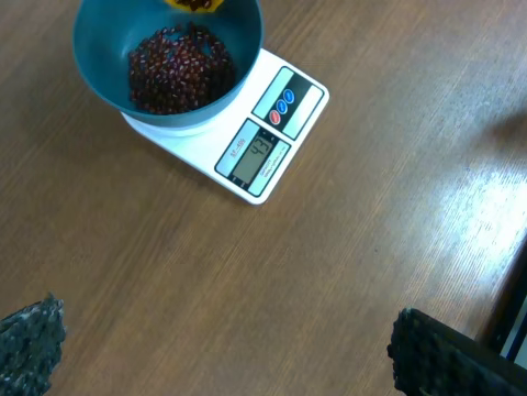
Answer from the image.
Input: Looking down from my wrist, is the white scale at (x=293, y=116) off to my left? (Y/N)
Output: N
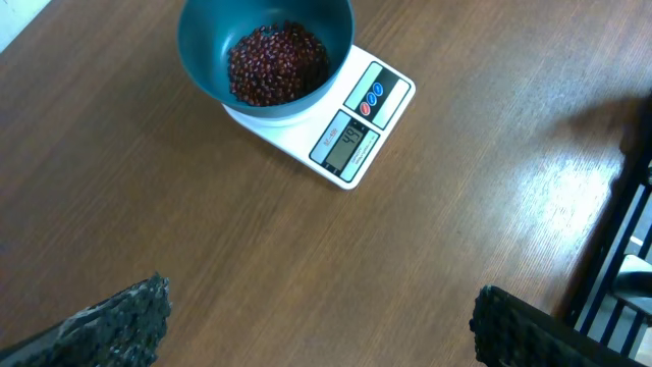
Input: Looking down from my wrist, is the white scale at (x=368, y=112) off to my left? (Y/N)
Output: N
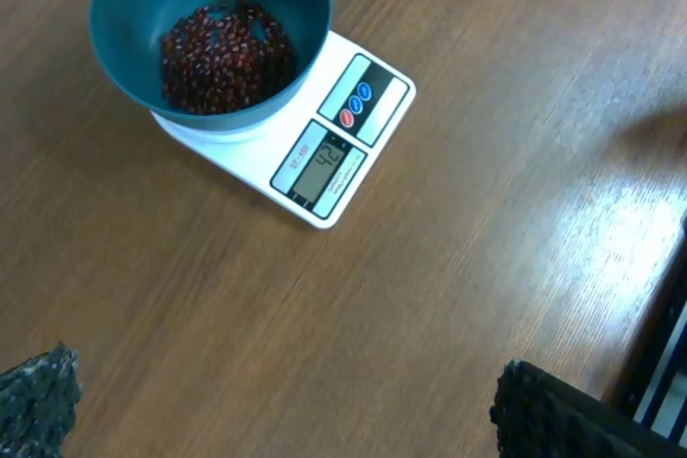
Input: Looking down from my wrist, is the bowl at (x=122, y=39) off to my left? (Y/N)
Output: Y
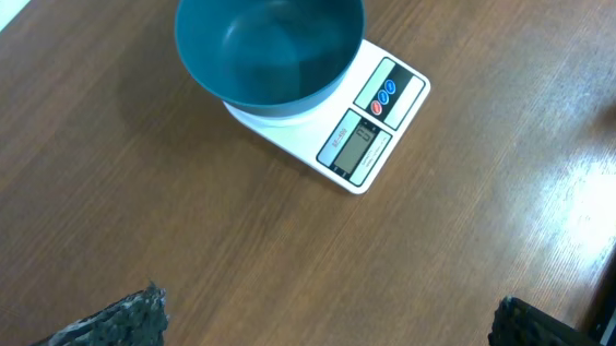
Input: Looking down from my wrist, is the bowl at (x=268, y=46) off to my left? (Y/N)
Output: Y
